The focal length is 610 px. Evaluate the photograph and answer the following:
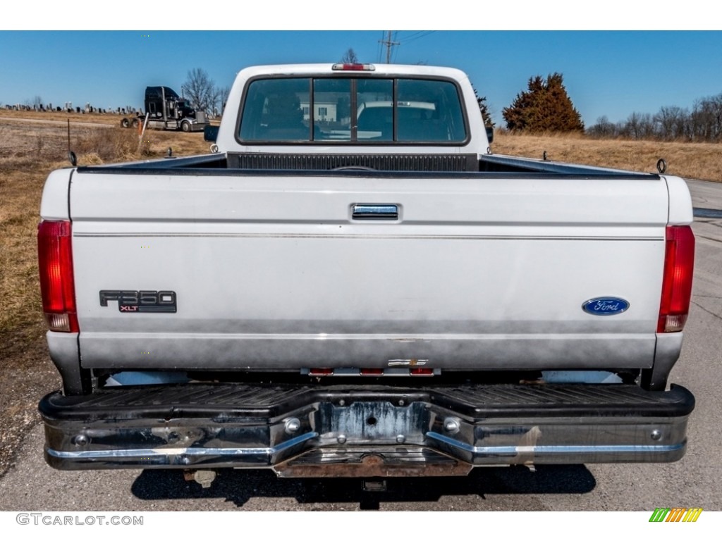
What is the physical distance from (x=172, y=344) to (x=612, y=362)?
5.87ft

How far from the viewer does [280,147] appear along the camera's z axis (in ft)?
15.1

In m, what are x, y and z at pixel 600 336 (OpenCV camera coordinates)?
(0.97, 0.27, 2.48)

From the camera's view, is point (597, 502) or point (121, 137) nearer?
point (597, 502)

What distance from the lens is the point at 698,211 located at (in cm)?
1484

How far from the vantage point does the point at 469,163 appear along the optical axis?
4680 mm

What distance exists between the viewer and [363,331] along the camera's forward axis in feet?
8.04

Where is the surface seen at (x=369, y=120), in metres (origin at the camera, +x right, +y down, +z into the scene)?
(0.06, -1.14, 4.65)

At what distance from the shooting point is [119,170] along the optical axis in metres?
2.39

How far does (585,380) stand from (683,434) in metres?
0.42

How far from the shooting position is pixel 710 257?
373 inches

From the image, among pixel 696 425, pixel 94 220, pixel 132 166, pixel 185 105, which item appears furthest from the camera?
pixel 185 105

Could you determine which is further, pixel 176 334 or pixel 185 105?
pixel 185 105

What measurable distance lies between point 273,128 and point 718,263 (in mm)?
7429

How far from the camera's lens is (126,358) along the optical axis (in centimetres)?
245

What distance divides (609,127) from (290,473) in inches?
2432

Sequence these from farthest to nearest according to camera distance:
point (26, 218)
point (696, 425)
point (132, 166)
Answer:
point (26, 218)
point (696, 425)
point (132, 166)

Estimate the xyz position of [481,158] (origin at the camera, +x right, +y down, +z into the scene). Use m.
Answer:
(0.91, -0.85, 4.65)

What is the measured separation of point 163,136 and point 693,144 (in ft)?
107

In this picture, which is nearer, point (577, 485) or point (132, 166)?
point (132, 166)

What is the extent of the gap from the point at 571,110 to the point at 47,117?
51413mm

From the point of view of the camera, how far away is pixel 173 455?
238 cm

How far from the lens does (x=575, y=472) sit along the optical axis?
11.5 ft
